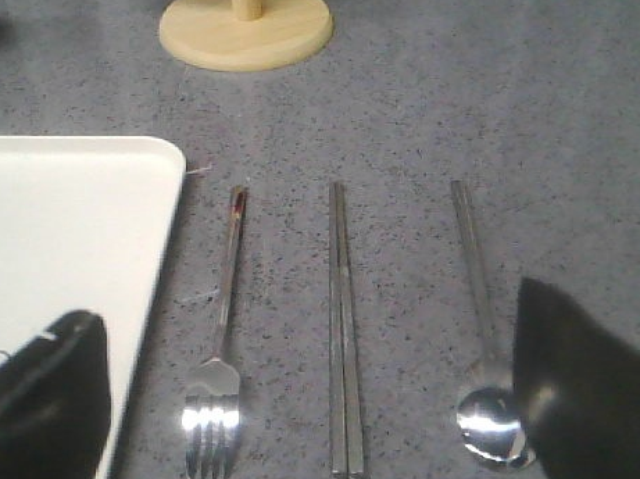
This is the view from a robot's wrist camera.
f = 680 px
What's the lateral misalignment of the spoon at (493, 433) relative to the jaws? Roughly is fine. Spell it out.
Right by eight centimetres.
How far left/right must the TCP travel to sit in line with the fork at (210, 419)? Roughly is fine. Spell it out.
Left by four centimetres.
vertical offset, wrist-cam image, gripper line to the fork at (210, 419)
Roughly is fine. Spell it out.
Down by fourteen centimetres.
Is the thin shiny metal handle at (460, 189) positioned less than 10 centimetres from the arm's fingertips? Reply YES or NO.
NO.
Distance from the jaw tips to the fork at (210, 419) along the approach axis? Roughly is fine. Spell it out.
Fourteen centimetres.
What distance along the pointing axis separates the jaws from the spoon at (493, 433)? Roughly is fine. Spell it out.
Fourteen centimetres.
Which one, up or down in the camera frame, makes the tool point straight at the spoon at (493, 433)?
Down.
